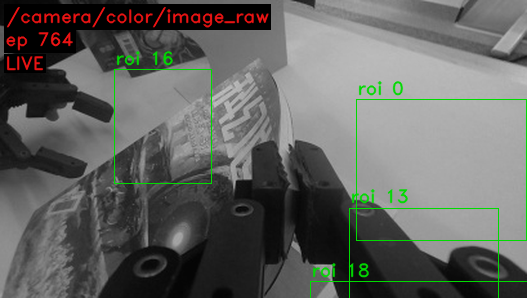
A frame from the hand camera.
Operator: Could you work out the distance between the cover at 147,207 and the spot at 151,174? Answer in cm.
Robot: About 2.2 centimetres, straight-line.
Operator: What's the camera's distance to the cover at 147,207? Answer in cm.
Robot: Roughly 16.4 centimetres from the viewpoint.
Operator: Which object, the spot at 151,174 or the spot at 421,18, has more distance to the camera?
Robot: the spot at 421,18
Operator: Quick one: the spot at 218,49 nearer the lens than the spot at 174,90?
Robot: yep
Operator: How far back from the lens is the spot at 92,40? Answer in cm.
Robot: The camera is 39.8 centimetres from the spot at 92,40.
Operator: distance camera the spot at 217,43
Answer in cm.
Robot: The spot at 217,43 sits about 29.0 centimetres away.
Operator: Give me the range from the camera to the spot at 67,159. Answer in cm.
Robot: Somewhere near 25.3 centimetres.
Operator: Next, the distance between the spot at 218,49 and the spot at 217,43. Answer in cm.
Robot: Around 0.7 centimetres.
